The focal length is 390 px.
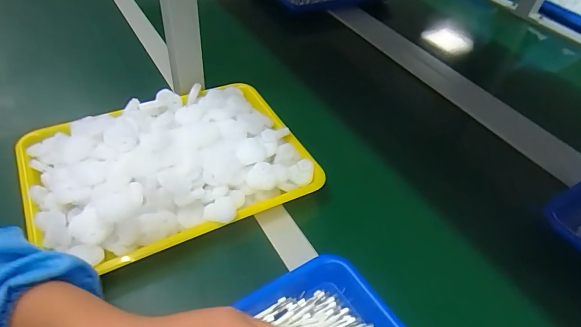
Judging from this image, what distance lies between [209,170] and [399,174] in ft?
1.74

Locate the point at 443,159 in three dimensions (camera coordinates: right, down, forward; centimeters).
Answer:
(31.8, -0.9, 80.8)

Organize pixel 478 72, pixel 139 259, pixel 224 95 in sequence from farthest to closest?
pixel 478 72
pixel 224 95
pixel 139 259

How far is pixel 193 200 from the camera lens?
435mm

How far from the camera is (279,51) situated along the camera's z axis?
38.06 inches

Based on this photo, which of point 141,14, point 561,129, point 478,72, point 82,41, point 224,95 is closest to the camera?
point 224,95

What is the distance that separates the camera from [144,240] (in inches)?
16.60

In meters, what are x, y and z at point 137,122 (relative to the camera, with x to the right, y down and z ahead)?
(-0.189, -0.051, 0.480)

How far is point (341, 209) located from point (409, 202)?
16.6cm

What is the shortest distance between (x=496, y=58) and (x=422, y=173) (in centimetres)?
53.4

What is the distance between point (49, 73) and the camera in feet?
2.98

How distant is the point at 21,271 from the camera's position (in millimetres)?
290

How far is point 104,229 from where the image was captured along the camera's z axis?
0.39 meters

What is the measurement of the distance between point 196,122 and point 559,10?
993 millimetres

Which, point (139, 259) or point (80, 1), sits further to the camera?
point (80, 1)

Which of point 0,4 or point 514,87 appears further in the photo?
point 514,87

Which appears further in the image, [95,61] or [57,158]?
[95,61]

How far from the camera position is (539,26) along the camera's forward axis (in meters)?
1.02

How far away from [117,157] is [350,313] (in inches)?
12.13

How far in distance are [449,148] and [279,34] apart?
475mm

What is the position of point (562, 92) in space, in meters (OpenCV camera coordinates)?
(0.719, -0.188, 1.028)

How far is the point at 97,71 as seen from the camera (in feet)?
2.78

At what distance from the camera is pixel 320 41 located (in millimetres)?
893
